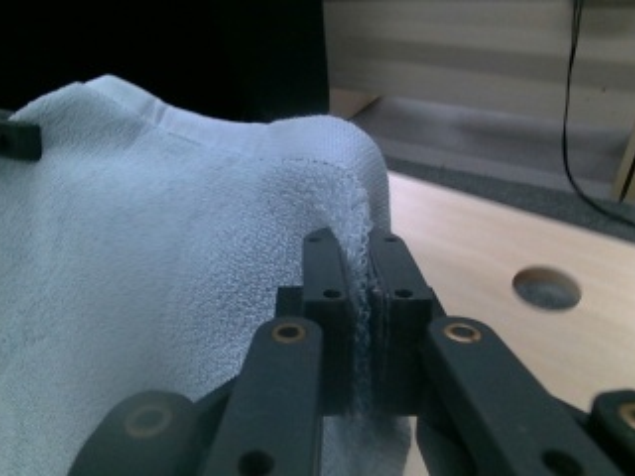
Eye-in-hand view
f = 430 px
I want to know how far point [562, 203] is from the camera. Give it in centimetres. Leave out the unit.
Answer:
142.4
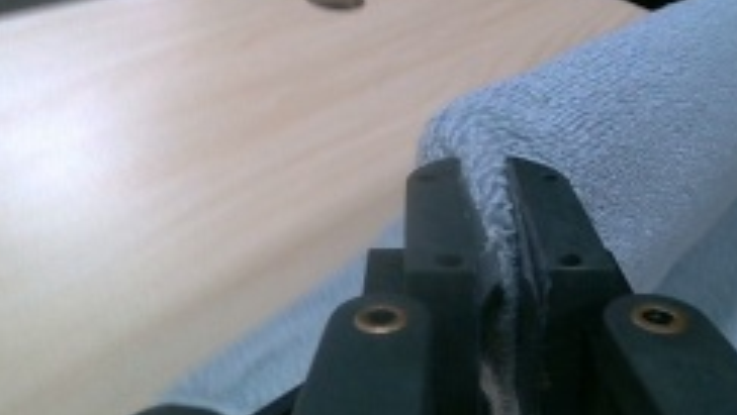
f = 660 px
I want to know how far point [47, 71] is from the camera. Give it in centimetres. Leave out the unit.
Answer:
40.0
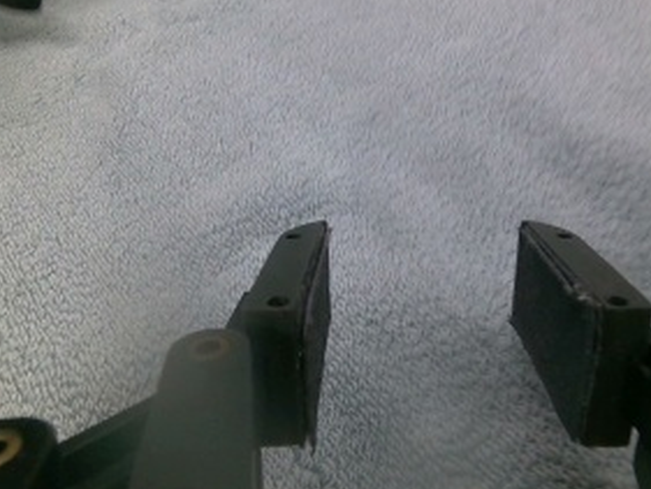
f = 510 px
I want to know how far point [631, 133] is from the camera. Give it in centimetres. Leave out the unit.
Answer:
14.5
